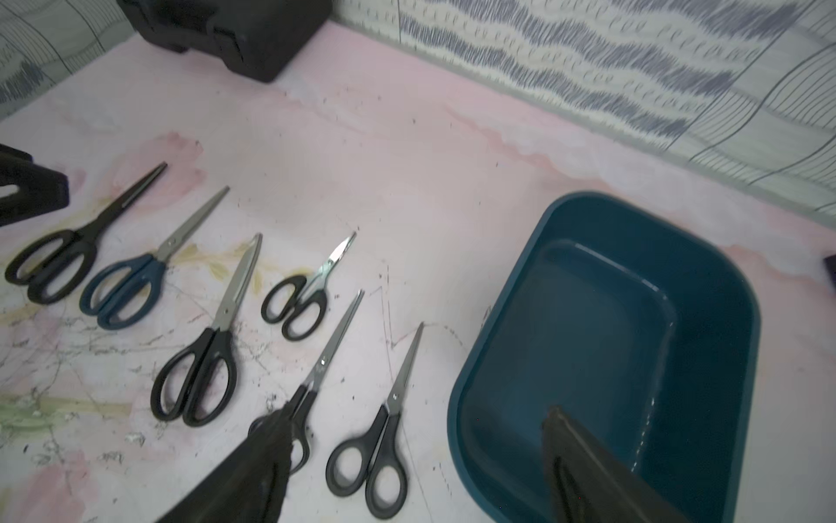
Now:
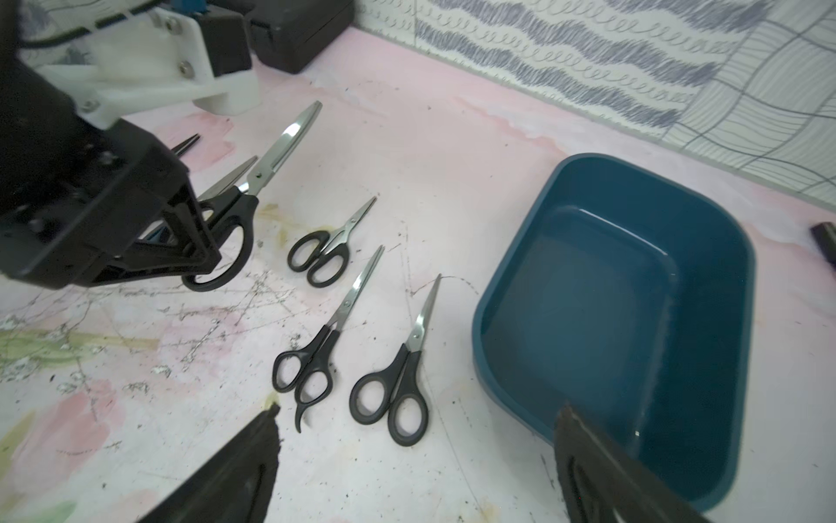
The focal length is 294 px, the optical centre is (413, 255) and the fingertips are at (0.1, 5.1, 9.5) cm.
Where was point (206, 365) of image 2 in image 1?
[180, 431]
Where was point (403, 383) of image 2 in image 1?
[382, 449]
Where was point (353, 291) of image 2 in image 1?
[330, 346]
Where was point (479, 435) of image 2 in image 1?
[460, 504]
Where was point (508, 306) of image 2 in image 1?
[491, 358]
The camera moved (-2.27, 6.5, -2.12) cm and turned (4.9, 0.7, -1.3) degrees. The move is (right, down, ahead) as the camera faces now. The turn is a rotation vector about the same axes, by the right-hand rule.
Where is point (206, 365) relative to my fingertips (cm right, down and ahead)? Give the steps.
Same point in image 1: (180, 431)
Lens distortion: small
Without the rotation = (180, 431) rotated by (-4.9, -0.7, 1.3) degrees = (156, 463)
Shift in y = 463 - 365 = 98 px
Pixels from centre = 463 - 255 = 208 px
Depth = (focal length * move down - pixels from centre * move ahead) / shift = (294 * 6.5 - 208 * (-2.12)) / 98 = (1911 - (-440.96)) / 98 = 2351.96 / 98 = 24.0 cm
Right of the camera ~ -17.0 cm
Down from the camera ~ 8.4 cm
Offset = (right, down, depth) - fingertips = (-17.0, 8.4, 24.0) - (0.1, 5.1, 9.5) = (-17.1, 3.3, 14.5) cm
Between the fingers? no
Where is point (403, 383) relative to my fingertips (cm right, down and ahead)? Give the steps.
Same point in image 1: (382, 449)
Lens distortion: small
Without the rotation = (382, 449) rotated by (-4.9, -0.7, 1.3) degrees = (371, 487)
Shift in y = 487 - 383 = 104 px
Pixels from centre = 487 - 255 = 232 px
Depth = (focal length * move down - pixels from centre * move ahead) / shift = (294 * 6.5 - 232 * (-2.12)) / 104 = (1911 - (-491.84)) / 104 = 2402.84 / 104 = 23.1 cm
Right of the camera ~ -0.8 cm
Down from the camera ~ 9.4 cm
Offset = (right, down, depth) - fingertips = (-0.8, 9.4, 23.1) - (0.1, 5.1, 9.5) = (-0.9, 4.3, 13.6) cm
Between the fingers? no
